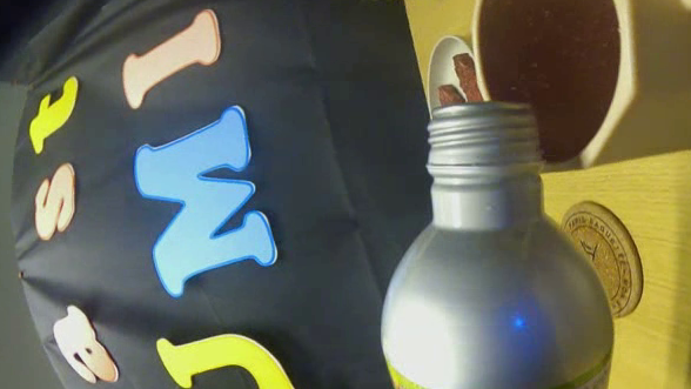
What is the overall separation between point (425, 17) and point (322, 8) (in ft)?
1.025

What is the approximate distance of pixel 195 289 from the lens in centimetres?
72.8

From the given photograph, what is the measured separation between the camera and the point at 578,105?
108mm

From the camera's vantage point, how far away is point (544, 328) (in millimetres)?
66

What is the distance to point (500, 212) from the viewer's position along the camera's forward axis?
0.261 ft

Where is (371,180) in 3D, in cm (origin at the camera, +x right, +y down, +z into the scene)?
(4.6, -2.8, 69.0)

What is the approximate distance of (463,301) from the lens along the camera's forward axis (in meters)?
0.074

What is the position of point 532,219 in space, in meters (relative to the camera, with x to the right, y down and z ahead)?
(0.042, 0.006, 0.080)

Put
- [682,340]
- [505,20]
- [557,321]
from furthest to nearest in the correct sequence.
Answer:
1. [682,340]
2. [505,20]
3. [557,321]

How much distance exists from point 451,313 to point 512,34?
10.7 cm

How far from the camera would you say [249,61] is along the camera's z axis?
73.7cm

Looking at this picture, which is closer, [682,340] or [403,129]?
[682,340]

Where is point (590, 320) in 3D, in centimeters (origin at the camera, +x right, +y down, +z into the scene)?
(5.3, 3.1, 6.8)

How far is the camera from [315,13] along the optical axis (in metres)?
0.723

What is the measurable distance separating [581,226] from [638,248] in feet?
0.187

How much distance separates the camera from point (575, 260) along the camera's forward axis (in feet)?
0.248

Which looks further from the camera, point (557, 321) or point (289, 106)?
point (289, 106)

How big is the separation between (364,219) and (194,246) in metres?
0.355

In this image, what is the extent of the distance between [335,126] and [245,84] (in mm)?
229

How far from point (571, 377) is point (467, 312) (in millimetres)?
30

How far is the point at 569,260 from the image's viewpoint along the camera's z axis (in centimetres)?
7.5

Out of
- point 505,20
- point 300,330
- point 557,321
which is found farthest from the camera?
point 300,330

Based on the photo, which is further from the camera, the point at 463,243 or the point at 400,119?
the point at 400,119
